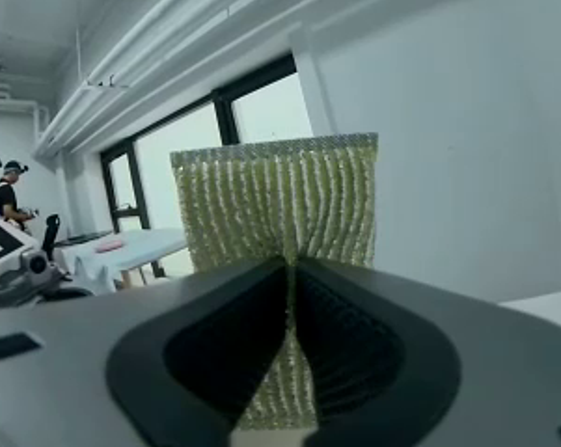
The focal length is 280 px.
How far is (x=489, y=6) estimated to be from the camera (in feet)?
2.515

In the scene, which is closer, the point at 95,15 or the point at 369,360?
the point at 369,360

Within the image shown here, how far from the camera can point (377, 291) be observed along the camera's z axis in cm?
8.8

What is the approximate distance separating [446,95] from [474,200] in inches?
19.36

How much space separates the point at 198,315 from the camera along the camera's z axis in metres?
0.078

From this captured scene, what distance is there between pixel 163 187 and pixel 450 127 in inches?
110.40

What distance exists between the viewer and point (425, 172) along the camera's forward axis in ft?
3.926

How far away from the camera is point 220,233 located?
128mm

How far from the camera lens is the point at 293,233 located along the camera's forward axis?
0.121m

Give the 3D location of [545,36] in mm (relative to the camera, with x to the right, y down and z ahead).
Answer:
(792, -475, 491)

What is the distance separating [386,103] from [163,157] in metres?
2.450

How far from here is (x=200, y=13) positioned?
1251mm

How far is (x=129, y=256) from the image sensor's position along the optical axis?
173.0cm

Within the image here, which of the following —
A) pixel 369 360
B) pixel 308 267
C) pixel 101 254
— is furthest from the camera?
pixel 101 254

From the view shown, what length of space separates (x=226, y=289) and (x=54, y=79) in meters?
5.257

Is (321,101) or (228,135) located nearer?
(321,101)

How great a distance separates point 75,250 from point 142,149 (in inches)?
60.63

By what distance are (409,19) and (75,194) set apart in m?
4.761

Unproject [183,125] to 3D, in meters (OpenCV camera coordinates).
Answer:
(-0.957, -0.897, 2.530)

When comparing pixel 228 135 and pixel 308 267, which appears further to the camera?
pixel 228 135

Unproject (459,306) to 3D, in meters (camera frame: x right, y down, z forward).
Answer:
(0.049, 0.026, 0.074)

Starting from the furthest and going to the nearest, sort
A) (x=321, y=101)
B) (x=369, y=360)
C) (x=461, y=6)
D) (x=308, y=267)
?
1. (x=321, y=101)
2. (x=461, y=6)
3. (x=308, y=267)
4. (x=369, y=360)

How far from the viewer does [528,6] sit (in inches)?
19.69
